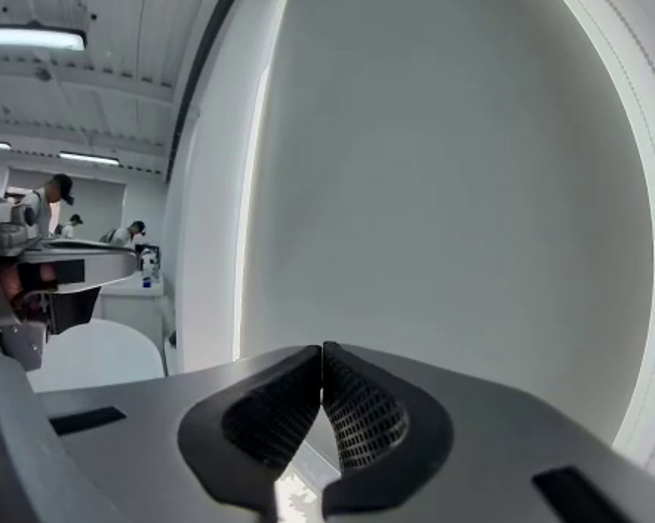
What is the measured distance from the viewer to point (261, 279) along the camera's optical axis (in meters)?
0.603

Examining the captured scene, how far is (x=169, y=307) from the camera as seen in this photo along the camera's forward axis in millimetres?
1461

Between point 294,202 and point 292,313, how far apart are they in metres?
0.247

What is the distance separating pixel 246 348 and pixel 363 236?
554mm

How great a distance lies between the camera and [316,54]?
0.438 meters

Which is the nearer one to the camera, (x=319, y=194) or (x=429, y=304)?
(x=429, y=304)

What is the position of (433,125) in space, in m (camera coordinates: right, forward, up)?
(0.142, 0.248, 0.176)

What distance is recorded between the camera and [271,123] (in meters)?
0.598

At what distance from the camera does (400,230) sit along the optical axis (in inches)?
11.61

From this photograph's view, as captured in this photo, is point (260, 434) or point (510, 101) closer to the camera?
point (260, 434)

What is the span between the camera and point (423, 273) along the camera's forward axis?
0.271 metres

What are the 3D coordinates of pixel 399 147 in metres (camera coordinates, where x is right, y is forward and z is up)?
(0.105, 0.289, 0.161)

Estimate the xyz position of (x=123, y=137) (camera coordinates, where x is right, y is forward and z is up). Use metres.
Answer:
(-3.735, 2.810, 2.158)

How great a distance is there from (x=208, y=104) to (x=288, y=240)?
65.2cm

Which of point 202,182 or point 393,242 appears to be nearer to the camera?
point 393,242

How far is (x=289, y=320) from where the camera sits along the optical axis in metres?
0.494

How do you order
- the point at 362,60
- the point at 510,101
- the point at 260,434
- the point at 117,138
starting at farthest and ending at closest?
the point at 117,138 > the point at 362,60 > the point at 510,101 > the point at 260,434

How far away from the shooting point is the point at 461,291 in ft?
0.774

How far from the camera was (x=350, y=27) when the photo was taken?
34.6 cm

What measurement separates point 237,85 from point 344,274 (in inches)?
31.91

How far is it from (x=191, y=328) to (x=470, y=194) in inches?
30.44

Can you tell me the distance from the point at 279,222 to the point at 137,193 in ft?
19.421

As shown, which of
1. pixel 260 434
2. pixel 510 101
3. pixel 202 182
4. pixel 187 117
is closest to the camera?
pixel 260 434
